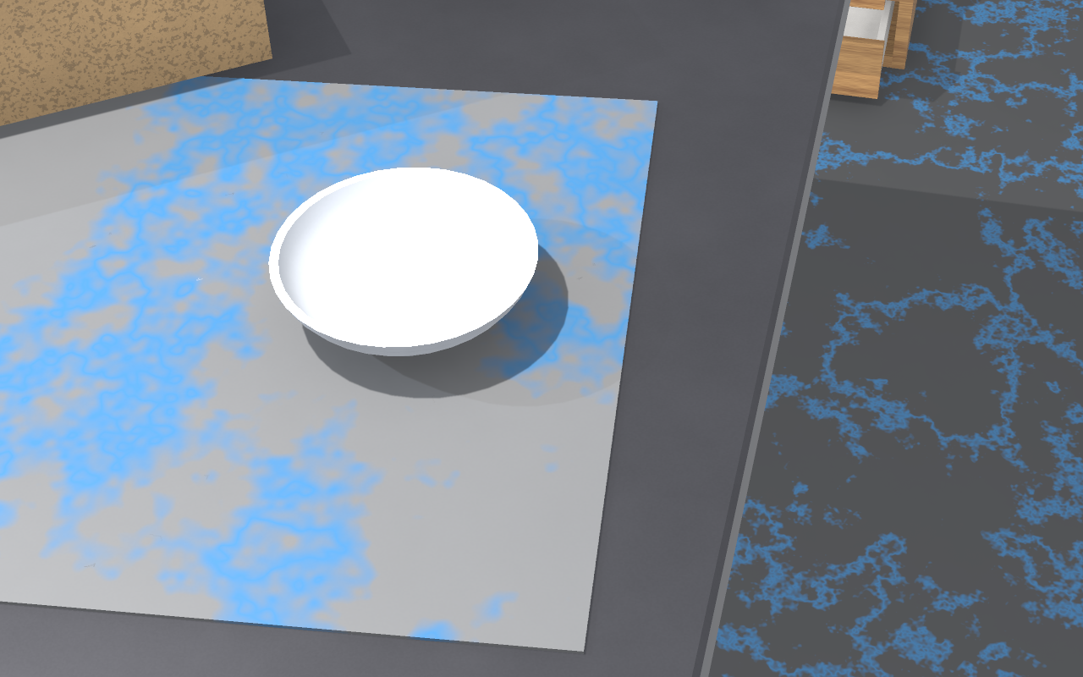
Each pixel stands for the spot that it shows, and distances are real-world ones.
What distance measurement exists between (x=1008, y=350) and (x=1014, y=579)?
0.29 m

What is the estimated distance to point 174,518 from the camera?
55.4cm

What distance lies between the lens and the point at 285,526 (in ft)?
1.80

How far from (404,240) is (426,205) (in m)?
0.01

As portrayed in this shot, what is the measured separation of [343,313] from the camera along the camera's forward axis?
60.8 centimetres

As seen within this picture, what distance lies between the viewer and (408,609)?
527mm

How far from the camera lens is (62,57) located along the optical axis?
0.68 metres

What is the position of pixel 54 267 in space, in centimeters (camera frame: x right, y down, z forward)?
(-16.2, -2.4, 63.4)

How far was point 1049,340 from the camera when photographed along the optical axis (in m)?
1.91

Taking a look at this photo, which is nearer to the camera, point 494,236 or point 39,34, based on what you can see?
point 494,236

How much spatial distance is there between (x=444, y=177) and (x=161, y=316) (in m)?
0.10

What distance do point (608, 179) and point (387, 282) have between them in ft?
0.30

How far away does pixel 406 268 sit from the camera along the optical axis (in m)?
0.62

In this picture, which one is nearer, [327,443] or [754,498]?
[327,443]

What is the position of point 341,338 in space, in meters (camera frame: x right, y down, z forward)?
(-0.061, 0.000, 0.576)

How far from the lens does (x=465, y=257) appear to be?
625 mm

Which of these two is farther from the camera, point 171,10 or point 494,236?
point 171,10
